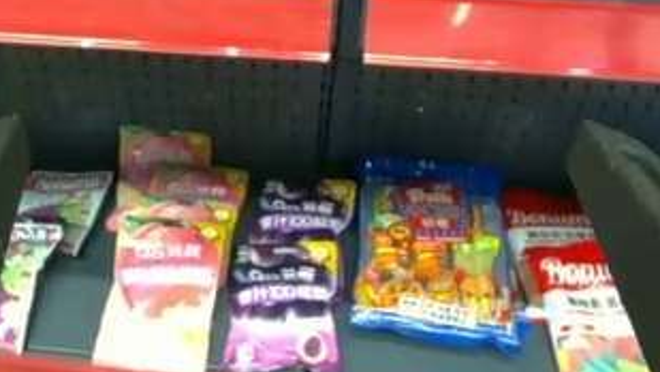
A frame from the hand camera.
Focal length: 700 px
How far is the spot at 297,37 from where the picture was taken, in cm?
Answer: approximately 37.9 centimetres
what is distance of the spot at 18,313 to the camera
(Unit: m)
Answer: approximately 0.644 metres
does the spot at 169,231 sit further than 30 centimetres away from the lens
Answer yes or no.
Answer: yes
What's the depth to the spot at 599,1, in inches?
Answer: approximately 14.6 inches
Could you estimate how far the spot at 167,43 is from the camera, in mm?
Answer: approximately 380 millimetres
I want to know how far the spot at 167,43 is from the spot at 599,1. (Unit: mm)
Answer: approximately 229 millimetres
